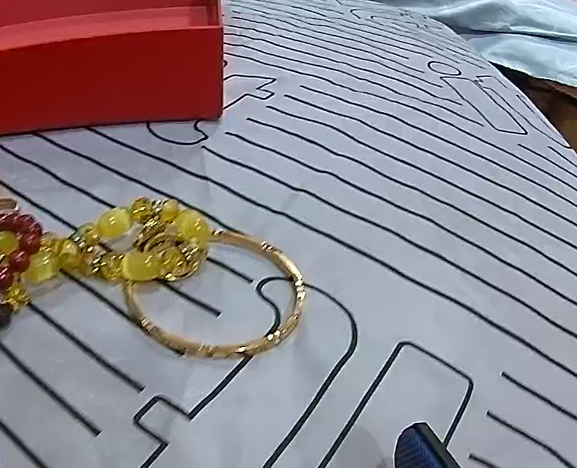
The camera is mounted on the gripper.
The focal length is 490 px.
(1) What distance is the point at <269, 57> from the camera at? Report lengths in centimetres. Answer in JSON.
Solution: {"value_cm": 32.4}
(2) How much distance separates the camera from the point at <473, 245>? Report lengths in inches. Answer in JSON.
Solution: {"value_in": 7.7}
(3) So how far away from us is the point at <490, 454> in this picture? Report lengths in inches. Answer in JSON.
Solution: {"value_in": 5.0}
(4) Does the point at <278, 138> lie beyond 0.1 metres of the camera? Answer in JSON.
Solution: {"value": true}
